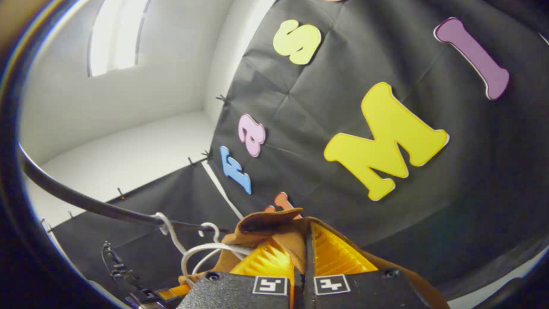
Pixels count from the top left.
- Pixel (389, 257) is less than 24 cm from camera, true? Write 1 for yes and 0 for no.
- 0
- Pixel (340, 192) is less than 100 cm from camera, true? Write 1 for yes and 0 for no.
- 1
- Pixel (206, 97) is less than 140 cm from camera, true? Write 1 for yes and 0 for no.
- 0
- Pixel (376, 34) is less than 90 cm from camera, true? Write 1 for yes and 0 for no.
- 1
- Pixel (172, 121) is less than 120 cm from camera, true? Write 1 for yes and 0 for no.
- 0
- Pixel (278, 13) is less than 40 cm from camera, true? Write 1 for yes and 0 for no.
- 0
